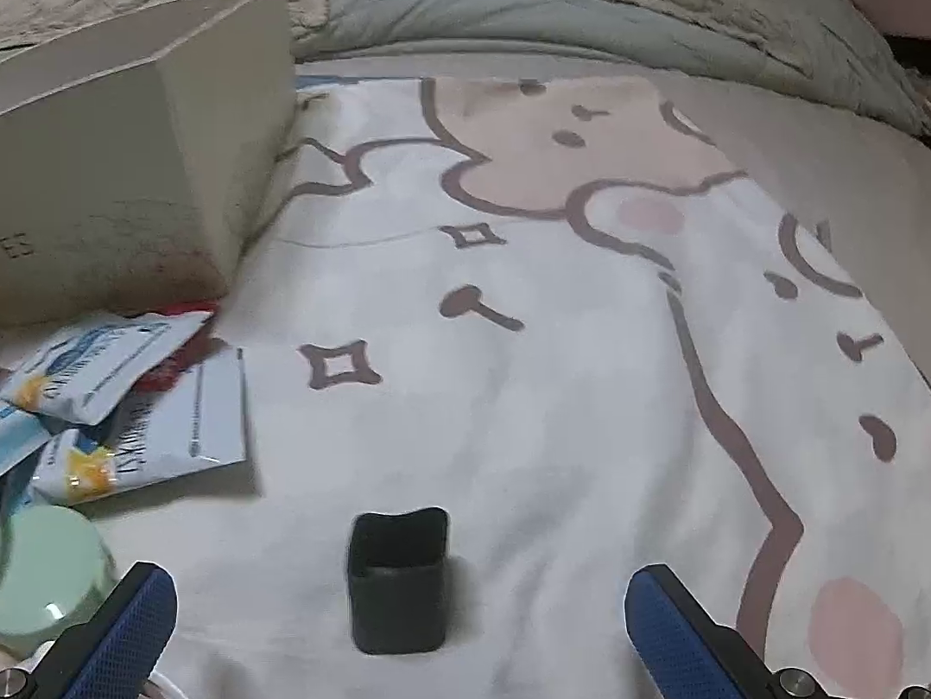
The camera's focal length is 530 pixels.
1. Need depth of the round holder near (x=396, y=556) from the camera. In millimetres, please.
119
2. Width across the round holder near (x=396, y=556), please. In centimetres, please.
2.2
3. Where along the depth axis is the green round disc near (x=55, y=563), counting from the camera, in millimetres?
128
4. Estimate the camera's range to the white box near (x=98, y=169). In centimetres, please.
17.1
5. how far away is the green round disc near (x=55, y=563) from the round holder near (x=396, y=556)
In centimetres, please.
10.1
